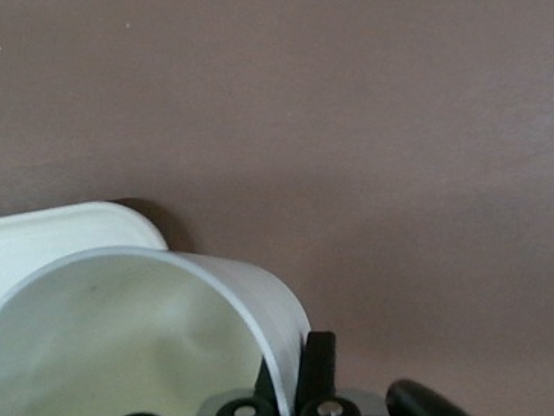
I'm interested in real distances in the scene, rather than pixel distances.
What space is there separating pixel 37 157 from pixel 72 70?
4.4 centimetres

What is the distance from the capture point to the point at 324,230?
0.891 feet

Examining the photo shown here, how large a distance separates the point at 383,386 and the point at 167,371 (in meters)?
0.107

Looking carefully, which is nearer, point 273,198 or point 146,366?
point 146,366

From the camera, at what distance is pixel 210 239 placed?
279 mm

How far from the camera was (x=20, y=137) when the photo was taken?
29.0 centimetres

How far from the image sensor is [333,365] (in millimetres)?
146

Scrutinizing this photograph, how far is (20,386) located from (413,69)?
0.195 m

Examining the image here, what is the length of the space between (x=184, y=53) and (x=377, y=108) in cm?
9.4

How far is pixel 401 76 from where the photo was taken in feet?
0.863

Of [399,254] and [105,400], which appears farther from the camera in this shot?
[399,254]

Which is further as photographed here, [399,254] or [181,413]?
[399,254]

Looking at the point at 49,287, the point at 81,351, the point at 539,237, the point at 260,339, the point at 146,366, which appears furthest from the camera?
the point at 539,237

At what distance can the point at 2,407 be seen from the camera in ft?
0.527

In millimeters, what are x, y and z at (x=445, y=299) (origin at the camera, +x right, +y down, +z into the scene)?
(77, 42, 265)

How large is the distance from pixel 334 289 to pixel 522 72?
0.433 feet

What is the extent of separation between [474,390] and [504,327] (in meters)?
0.032

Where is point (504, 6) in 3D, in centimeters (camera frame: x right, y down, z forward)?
(10.5, -9.3, 25.4)

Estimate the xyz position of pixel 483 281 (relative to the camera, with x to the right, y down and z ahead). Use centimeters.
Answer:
(9.4, 3.3, 26.3)

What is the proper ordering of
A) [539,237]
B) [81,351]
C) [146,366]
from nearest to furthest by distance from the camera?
[81,351]
[146,366]
[539,237]

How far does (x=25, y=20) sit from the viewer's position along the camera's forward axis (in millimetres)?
287

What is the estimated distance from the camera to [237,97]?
0.900ft

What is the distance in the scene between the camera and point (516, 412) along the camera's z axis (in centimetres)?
26.3
